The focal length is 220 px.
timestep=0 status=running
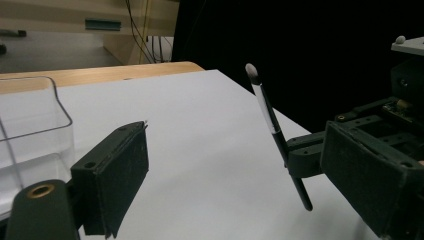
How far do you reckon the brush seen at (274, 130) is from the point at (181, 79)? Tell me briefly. approx 397 mm
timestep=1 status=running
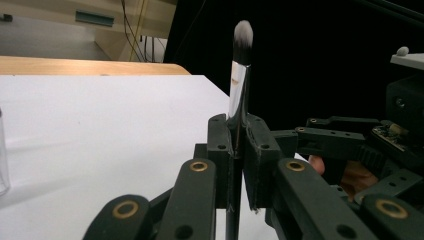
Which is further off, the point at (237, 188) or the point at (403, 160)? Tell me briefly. The point at (403, 160), by depth.
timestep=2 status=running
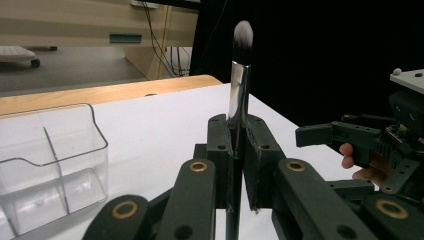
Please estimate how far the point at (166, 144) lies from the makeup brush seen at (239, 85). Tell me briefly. Straight line: 293 mm.
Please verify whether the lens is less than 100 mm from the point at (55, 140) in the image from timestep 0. no
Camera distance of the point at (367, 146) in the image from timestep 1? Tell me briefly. About 162 mm.
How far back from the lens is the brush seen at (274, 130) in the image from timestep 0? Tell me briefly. Approximately 152 mm.
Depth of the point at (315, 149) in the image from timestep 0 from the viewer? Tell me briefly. It's about 163 mm away.
